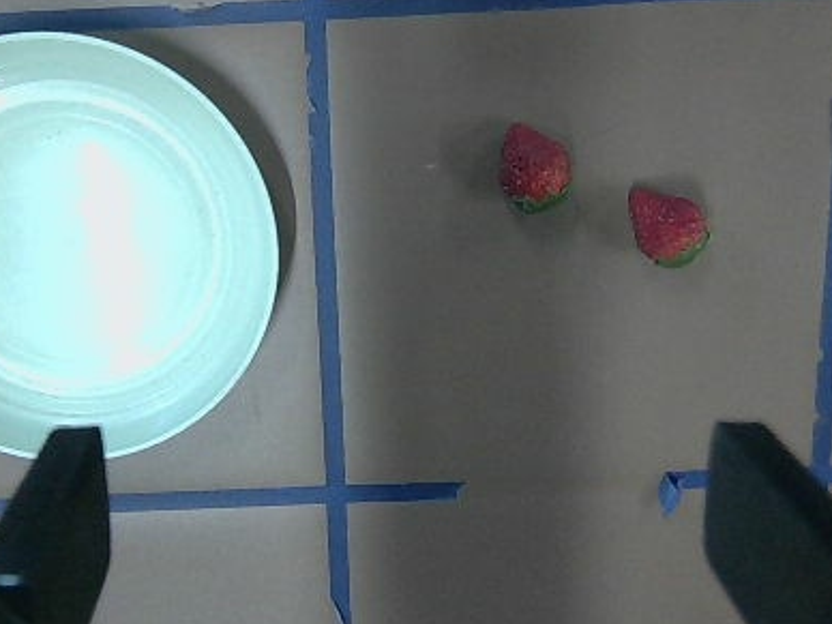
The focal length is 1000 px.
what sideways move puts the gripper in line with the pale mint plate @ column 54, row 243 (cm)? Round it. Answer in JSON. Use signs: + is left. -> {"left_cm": 15}
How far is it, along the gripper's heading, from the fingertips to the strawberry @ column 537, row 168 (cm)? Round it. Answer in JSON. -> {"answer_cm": 28}
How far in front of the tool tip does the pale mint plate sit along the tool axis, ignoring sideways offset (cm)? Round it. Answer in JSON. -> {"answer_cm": 30}
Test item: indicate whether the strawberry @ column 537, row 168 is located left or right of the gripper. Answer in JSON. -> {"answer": "right"}
